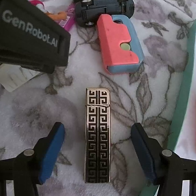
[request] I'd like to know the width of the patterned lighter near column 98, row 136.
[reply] 1.9 centimeters.
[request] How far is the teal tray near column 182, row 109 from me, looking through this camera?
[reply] 10.3 centimeters.
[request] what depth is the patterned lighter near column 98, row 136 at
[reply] 10.3 centimeters.
